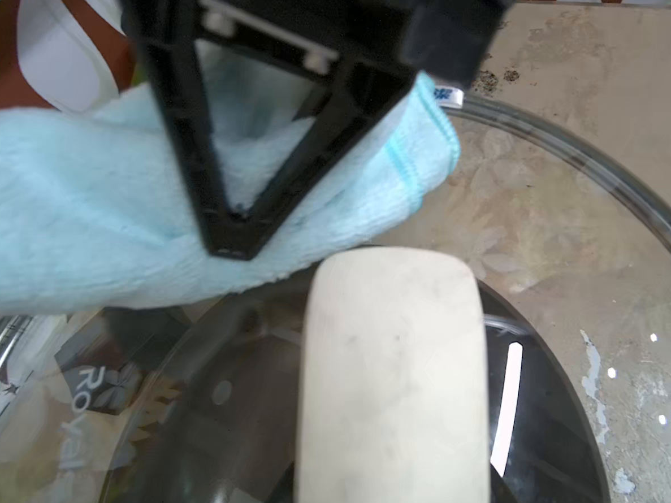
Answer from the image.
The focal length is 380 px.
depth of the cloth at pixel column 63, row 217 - 11.4 cm
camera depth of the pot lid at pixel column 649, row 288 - 28.7 cm
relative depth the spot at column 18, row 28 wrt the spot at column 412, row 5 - 36.7 cm
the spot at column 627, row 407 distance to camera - 25.4 cm
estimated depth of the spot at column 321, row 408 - 7.4 cm
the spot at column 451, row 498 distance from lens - 6.7 cm
